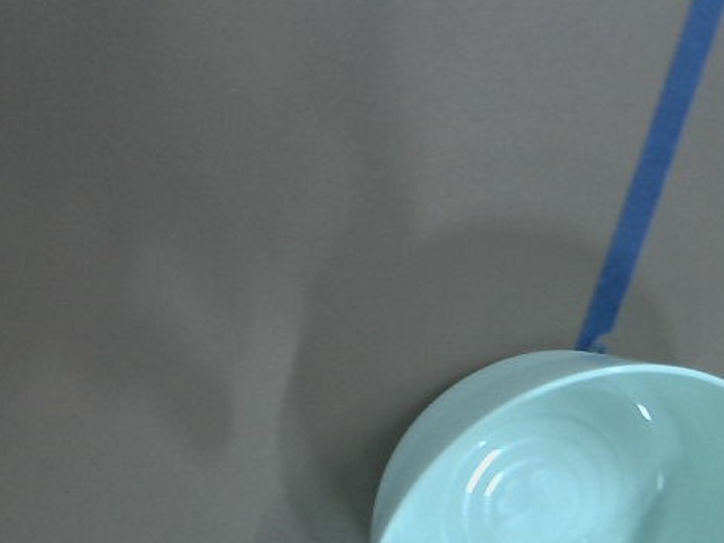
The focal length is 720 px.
The point at (632, 337) lies at roughly 21cm from the camera.
The point at (425, 400) appears at a camera distance of 20cm.
As far as I can tell, the point at (116, 231) is 18cm from the camera.
The scene depth at the point at (660, 320) is 21cm.
As far as I can tell, the point at (465, 63) is 18cm from the camera.
For the point at (663, 467) versus the point at (275, 58), closer to the camera is the point at (275, 58).
